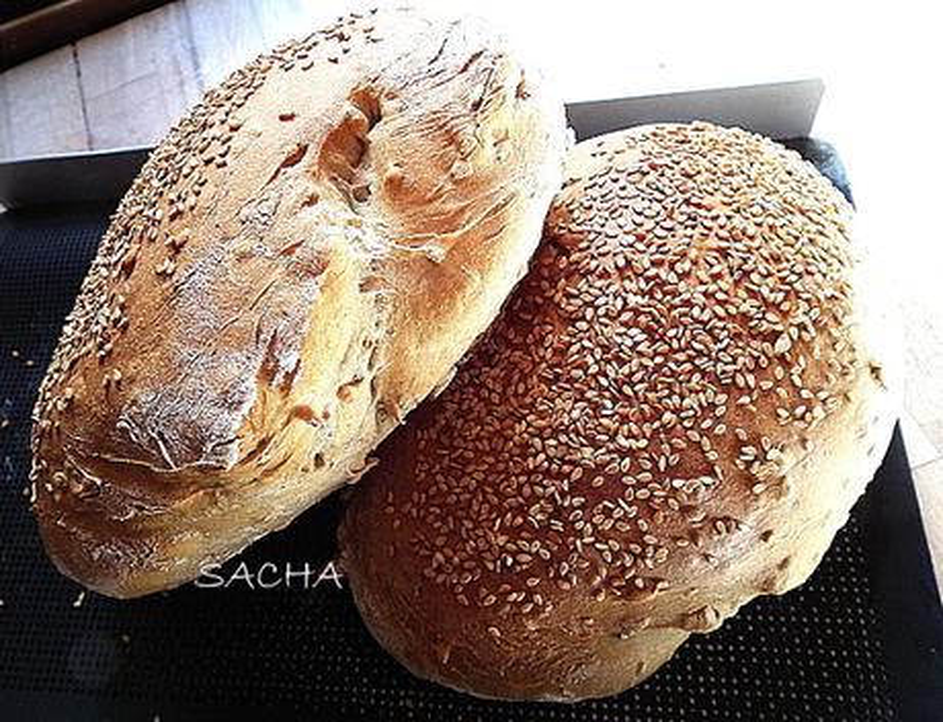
Compare the round sesame bread loaf seen at [288, 290] with the spot at [54, 300]: which one is closer to the camera?
the round sesame bread loaf seen at [288, 290]
Could you tell me how far apart the round sesame bread loaf seen at [288, 290] and the spot at [240, 462] really are?
4 centimeters
What's the length of the vector from the spot at [587, 550] to the spot at [810, 323]?
8 centimeters
Is the spot at [810, 323] more distant from the camera than 20 centimeters?
yep
How far is the spot at [587, 550] from where the picture was taken?
43 centimeters
At what distance from the camera does the spot at [240, 462] appear?
41 centimeters
